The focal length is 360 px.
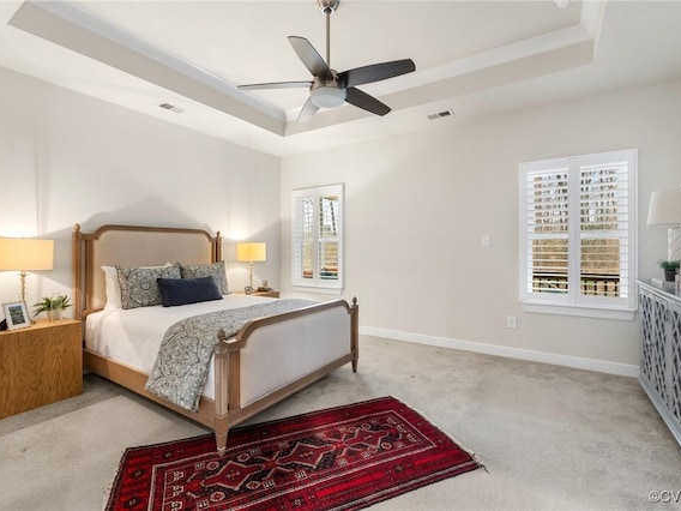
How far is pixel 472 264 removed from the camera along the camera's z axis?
4.29m

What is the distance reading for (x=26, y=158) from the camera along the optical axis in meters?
3.20

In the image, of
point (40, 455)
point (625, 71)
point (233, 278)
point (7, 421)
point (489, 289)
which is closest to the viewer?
point (40, 455)

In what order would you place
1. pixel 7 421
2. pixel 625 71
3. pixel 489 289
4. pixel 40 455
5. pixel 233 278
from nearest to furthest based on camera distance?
pixel 40 455, pixel 7 421, pixel 625 71, pixel 489 289, pixel 233 278

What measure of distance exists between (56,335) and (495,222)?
4376 mm

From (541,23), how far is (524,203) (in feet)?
5.57

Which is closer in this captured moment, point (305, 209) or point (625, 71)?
point (625, 71)

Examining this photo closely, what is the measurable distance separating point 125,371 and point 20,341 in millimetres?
762

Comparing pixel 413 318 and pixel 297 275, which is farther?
pixel 297 275

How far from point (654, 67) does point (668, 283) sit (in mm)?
1855

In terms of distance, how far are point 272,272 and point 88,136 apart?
3.06 m

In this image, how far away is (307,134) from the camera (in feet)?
15.7

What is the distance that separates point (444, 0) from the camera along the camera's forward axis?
2670 mm

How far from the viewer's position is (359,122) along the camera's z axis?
4351mm

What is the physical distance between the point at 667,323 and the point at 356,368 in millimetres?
2457

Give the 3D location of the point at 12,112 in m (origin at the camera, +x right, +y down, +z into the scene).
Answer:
(-2.82, -1.23, 3.11)

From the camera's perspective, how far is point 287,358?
2.73 metres

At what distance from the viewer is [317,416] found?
2.64 metres

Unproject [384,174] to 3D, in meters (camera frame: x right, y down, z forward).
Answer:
(0.60, -1.11, 4.95)

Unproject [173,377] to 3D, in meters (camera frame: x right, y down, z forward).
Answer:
(-1.12, 0.81, 2.41)

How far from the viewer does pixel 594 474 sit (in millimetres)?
1973

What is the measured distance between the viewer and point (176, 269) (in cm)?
390
